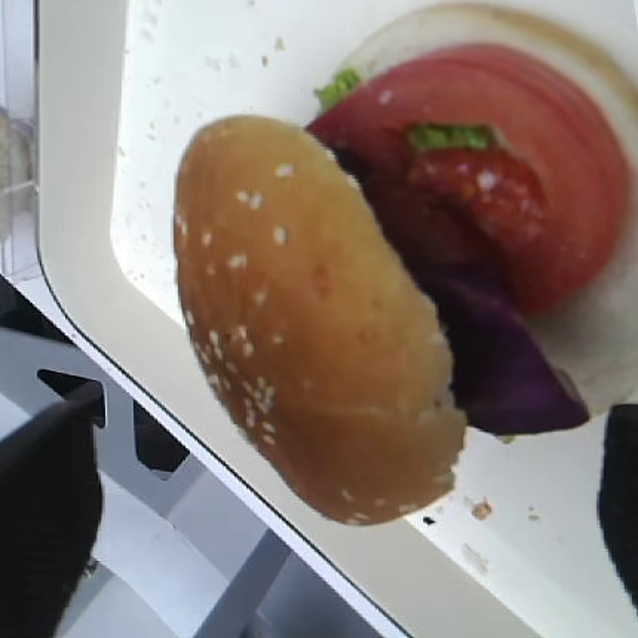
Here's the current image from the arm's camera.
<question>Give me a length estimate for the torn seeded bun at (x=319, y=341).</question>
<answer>I make the torn seeded bun at (x=319, y=341) about 0.081 m.</answer>
